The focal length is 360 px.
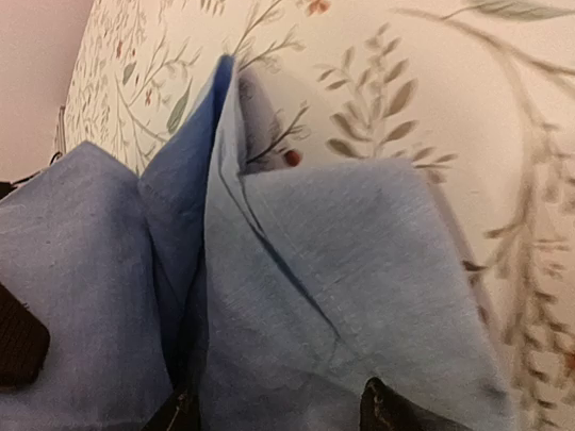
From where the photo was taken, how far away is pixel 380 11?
9.1 cm

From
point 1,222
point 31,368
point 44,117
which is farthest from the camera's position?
point 44,117

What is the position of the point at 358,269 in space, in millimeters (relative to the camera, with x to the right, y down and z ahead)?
(17, 13, 86)

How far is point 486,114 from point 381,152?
0.100ft

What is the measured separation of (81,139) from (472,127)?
1.408ft

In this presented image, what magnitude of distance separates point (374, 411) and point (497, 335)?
1.36 inches

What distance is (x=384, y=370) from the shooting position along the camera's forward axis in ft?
0.279

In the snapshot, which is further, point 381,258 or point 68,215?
point 68,215

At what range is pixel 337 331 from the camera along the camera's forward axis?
93 millimetres

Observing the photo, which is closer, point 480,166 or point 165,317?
point 480,166

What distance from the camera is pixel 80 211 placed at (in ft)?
0.412

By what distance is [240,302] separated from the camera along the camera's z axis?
109 millimetres

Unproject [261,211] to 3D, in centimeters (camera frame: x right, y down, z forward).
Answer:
(-0.7, -0.1, 10.0)

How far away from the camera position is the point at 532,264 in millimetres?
66

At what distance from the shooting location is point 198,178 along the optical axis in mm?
134

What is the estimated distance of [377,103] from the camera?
95mm

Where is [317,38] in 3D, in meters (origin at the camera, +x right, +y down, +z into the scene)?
(0.010, -0.058, 0.110)

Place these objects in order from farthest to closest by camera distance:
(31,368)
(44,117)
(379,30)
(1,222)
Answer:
(44,117) > (1,222) > (379,30) > (31,368)

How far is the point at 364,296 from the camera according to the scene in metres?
0.086

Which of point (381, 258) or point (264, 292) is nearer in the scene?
point (381, 258)

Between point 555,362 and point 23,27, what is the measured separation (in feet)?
2.173

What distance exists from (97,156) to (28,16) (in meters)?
0.484

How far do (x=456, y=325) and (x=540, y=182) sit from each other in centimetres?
3.6
